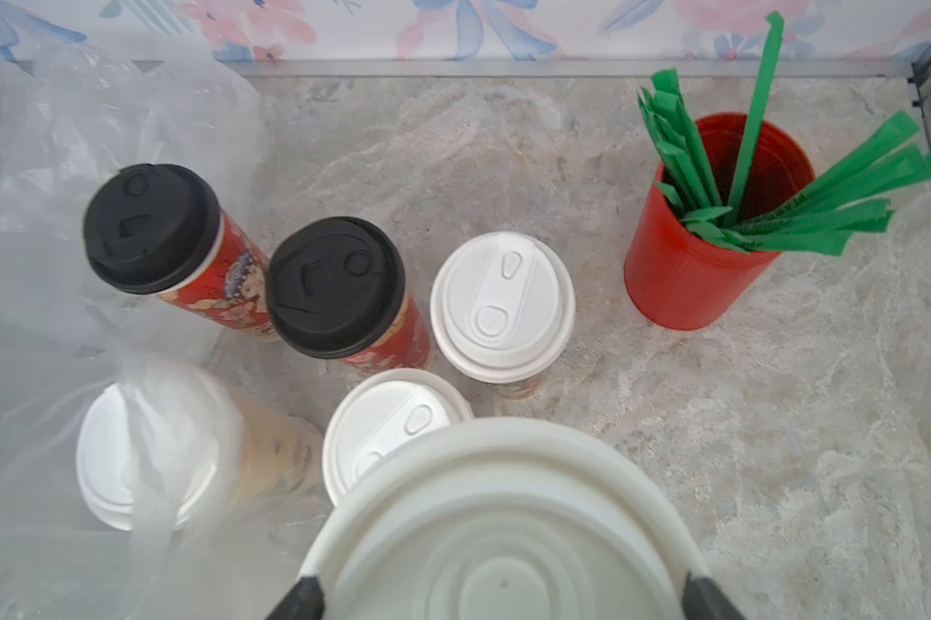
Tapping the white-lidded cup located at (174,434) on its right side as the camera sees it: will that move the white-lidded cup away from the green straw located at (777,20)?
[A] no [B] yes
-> [B]
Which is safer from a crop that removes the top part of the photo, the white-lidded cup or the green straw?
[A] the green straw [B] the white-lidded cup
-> [B]
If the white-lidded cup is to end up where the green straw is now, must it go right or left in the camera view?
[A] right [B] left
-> [A]
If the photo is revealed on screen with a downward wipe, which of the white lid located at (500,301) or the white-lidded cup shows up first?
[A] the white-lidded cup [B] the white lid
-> [B]
